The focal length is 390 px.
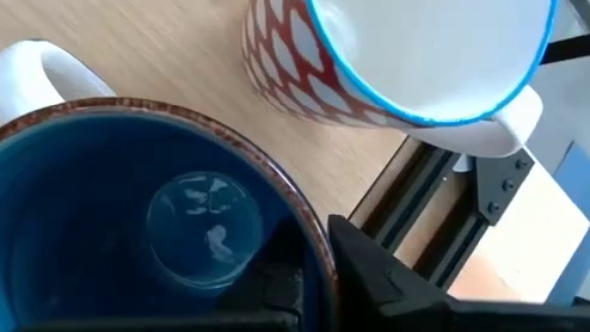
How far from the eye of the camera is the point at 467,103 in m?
0.113

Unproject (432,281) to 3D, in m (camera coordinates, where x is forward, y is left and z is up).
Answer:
(0.278, -0.097, -0.081)

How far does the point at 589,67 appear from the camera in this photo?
161.1cm

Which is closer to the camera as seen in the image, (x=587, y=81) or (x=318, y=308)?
(x=318, y=308)

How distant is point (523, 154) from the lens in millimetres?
297

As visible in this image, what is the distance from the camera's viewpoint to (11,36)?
0.158m

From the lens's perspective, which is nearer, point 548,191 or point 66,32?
point 66,32

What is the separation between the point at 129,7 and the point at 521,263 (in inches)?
13.00

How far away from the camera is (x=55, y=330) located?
33 millimetres

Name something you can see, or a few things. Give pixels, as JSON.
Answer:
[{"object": "blue mug", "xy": [103, 252]}, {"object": "white red-patterned mug", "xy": [412, 36]}]

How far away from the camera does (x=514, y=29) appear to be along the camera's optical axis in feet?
0.385

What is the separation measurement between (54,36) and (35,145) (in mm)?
109

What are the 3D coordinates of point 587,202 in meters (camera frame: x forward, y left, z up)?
(1.608, -1.175, -0.147)

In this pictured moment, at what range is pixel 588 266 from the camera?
5.343ft

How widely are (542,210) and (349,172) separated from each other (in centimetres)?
20.5

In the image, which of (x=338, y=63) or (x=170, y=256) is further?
(x=170, y=256)

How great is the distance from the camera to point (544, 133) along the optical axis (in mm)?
1510

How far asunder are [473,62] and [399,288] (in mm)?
82
